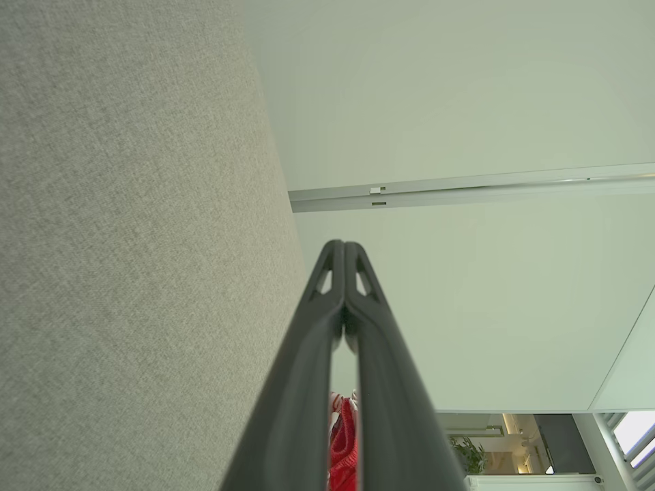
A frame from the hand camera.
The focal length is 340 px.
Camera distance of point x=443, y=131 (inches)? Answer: 25.6
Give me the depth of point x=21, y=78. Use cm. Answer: 11.3
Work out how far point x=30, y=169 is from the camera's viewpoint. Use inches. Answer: 4.6
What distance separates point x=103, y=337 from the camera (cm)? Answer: 14.9
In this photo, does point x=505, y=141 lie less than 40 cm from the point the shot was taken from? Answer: no
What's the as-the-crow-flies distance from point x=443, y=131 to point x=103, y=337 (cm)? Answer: 65.5
